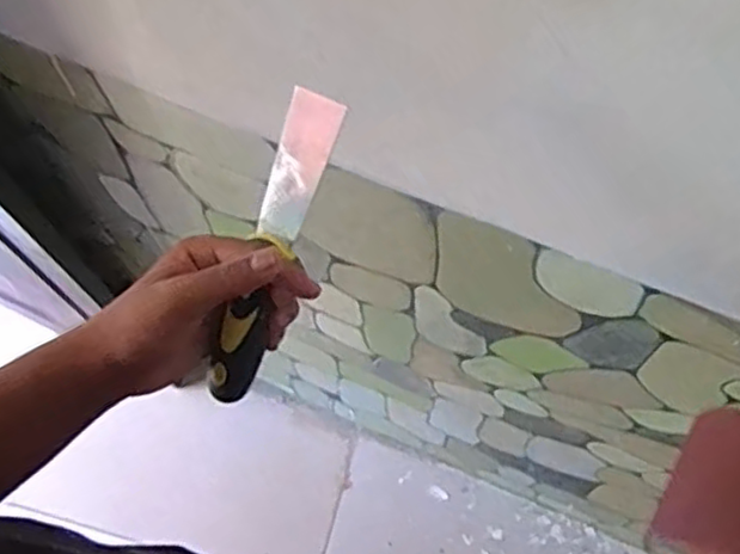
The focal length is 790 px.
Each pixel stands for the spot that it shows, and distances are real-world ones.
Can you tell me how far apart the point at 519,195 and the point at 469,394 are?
1.712 ft

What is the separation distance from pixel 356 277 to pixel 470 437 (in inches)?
18.39

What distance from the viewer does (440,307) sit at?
83.6 centimetres

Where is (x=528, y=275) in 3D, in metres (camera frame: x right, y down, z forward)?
(0.138, -0.002, 0.680)

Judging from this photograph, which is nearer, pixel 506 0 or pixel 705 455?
pixel 506 0

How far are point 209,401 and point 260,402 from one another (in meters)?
0.107

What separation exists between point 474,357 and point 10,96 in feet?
1.869

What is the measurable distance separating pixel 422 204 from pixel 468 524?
0.972 m

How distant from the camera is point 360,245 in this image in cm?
77.8

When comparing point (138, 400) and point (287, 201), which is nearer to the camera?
point (287, 201)

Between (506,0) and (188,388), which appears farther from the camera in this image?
(188,388)

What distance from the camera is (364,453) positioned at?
152.4 cm

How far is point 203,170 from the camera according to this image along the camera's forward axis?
76.5 centimetres

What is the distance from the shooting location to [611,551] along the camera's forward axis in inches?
55.59

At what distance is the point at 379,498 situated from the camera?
148.5 centimetres

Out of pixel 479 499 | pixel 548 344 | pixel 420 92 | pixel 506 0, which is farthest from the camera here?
pixel 479 499

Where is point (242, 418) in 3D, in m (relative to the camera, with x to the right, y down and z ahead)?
(-0.253, 0.281, 1.562)

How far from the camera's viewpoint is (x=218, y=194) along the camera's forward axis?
0.803 meters

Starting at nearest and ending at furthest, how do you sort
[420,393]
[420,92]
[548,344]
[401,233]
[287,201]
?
1. [287,201]
2. [420,92]
3. [401,233]
4. [548,344]
5. [420,393]

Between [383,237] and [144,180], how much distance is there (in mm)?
325

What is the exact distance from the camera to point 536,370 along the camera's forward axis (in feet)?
2.870

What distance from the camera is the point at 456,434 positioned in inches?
48.45

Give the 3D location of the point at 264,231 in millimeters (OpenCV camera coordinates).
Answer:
(-63, -27, 471)
